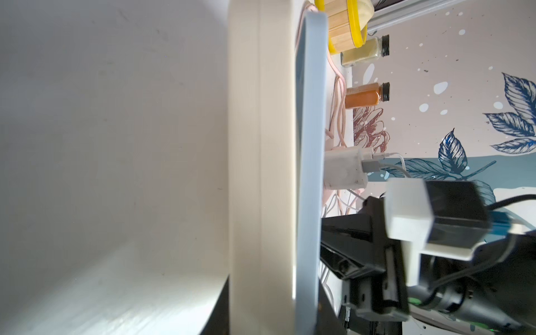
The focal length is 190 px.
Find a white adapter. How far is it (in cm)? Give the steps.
Pixel: (345, 176)
Opposite edges: (348, 147), (348, 188)
Size in the image = 188 − 147 = 41 px
True size ≈ 5.5 cm
Depth = focal length × true size / size in the image = 190 × 5.5 / 41 = 25.5 cm
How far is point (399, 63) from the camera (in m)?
0.604
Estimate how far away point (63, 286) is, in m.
0.079
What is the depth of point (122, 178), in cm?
9.6
